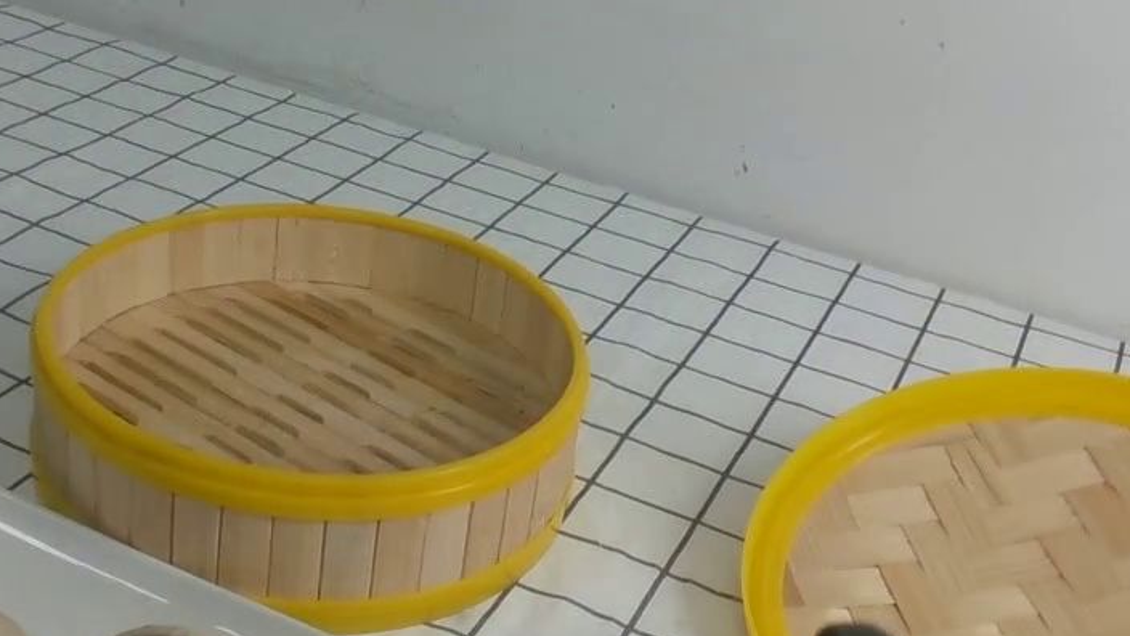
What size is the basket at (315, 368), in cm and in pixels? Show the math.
Physical span ≈ 20.1 cm
Edge pixels: (36, 372), (573, 456)
Span in the image = √((573 − 36)² + (456 − 372)²) = 544 px
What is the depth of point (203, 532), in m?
0.503
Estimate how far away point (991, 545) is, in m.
0.543
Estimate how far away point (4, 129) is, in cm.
86.1
